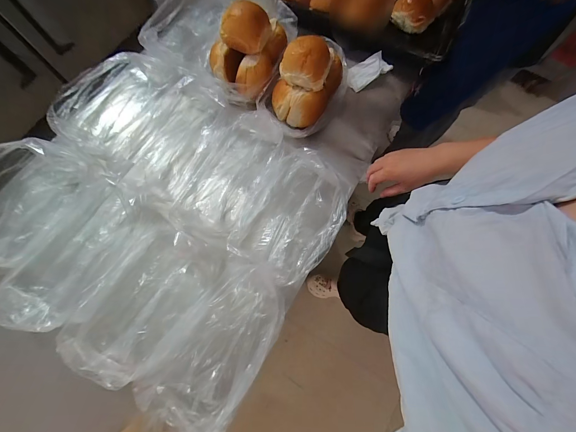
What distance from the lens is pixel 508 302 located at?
18.2 centimetres

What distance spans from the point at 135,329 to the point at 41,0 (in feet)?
5.74

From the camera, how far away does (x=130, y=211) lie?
60.2 centimetres

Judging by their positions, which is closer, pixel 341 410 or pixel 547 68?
pixel 341 410

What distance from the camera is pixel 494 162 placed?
9.95 inches

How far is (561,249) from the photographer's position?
17.1 cm

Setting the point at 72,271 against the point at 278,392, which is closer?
the point at 72,271

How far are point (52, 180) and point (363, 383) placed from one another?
1.39 m

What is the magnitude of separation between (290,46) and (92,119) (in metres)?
0.60

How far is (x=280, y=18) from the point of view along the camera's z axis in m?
0.75

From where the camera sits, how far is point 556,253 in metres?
0.17

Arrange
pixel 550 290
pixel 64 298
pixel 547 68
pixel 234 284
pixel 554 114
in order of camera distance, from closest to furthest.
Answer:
1. pixel 550 290
2. pixel 554 114
3. pixel 234 284
4. pixel 64 298
5. pixel 547 68

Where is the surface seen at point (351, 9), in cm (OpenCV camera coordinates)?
(21.8, -71.2, 88.1)

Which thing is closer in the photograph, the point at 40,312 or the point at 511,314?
the point at 511,314

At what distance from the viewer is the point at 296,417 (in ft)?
3.68

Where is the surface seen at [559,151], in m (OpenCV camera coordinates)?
(0.218, -0.052, 0.206)

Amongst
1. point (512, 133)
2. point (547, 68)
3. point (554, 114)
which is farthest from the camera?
point (547, 68)

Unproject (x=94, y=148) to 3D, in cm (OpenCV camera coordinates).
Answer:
(-51.1, -17.8, 67.6)

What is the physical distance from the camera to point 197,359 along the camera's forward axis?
55.2 cm

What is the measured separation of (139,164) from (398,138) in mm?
1063

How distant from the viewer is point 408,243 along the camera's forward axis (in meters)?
0.36

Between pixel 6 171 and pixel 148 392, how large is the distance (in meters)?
0.66

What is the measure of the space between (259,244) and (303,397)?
916 mm
